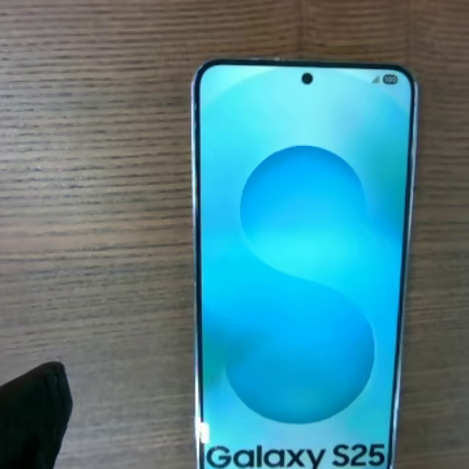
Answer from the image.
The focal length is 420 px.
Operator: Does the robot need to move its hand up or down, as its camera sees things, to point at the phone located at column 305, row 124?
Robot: It has to go up to point at the phone.
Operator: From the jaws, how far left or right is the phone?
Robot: Just about 0.009 m right.
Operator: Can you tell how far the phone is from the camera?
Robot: Somewhere near 0.132 m.
